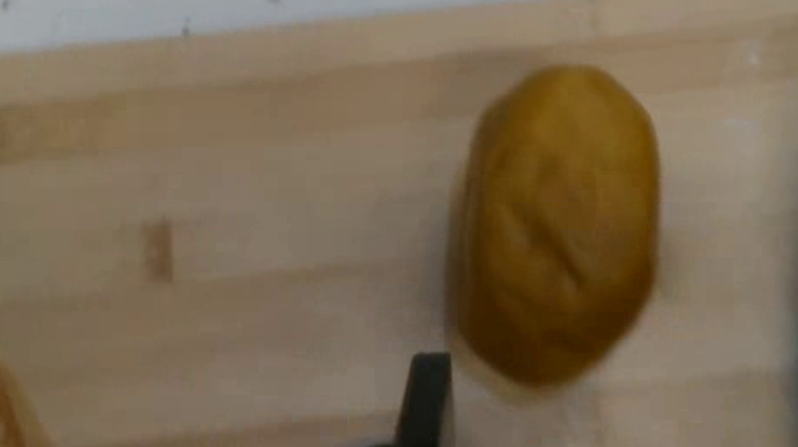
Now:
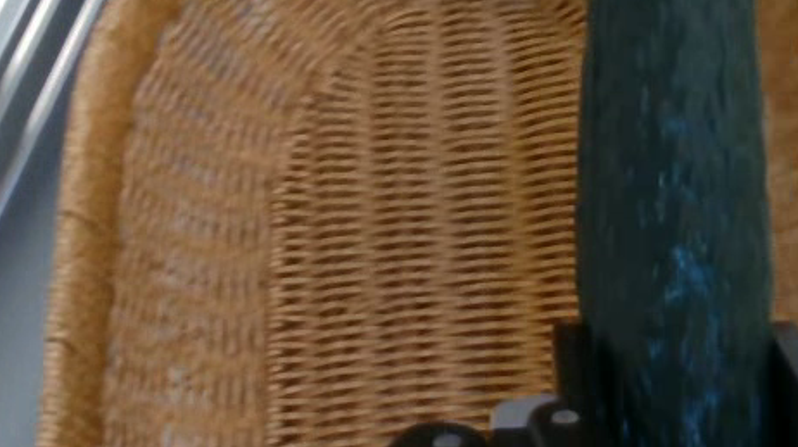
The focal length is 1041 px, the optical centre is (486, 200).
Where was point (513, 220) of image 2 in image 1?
out of view
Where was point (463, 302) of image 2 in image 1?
out of view
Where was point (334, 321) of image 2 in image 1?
out of view
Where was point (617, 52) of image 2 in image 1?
moved
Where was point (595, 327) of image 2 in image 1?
moved
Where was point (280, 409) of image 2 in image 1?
out of view
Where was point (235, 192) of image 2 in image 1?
out of view
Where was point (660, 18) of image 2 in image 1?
moved
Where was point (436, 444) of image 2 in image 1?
on the gripper
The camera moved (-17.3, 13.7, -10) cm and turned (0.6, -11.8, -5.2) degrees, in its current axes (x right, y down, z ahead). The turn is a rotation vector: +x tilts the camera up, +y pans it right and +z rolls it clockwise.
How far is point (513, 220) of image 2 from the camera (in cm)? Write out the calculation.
In image 1: out of view, so can't triangulate
Depth by eye ≈ 39.7 cm
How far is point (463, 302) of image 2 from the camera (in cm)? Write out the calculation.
In image 1: out of view, so can't triangulate
Depth by eye ≈ 38.5 cm
